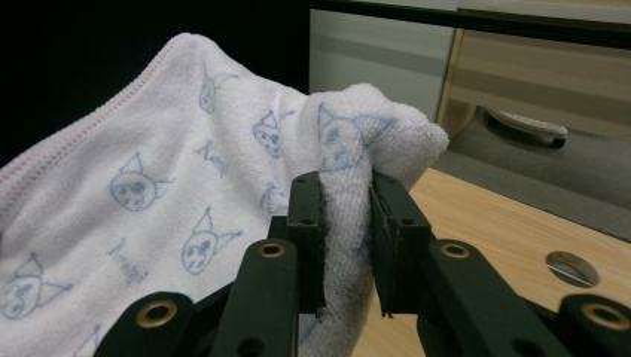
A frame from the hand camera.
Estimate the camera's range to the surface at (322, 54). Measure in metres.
~1.578 m
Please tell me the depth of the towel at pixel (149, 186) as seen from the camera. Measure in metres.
~0.135 m
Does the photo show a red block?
No
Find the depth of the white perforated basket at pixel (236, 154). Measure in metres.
Not visible
